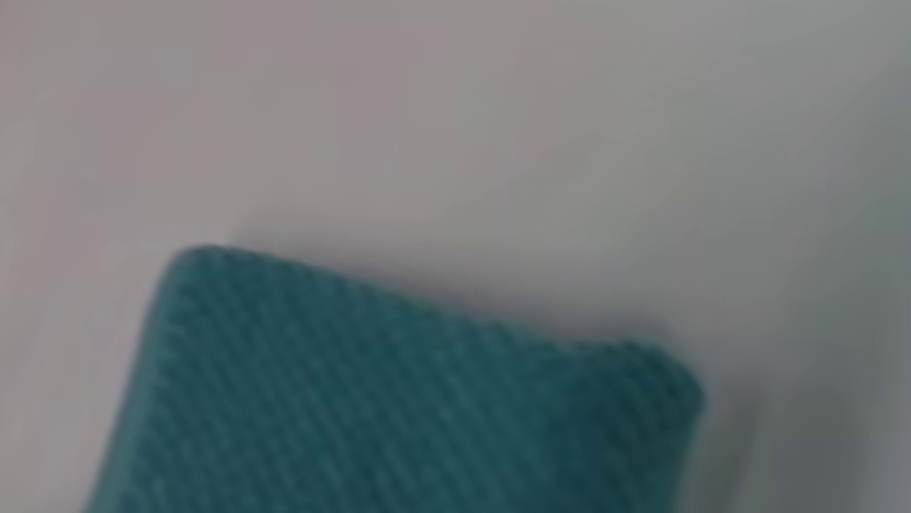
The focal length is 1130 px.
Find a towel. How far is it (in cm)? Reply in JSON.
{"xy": [398, 444], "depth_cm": 34.7}
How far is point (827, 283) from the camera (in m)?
0.322
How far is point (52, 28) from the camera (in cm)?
48.5
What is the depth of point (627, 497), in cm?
31.9
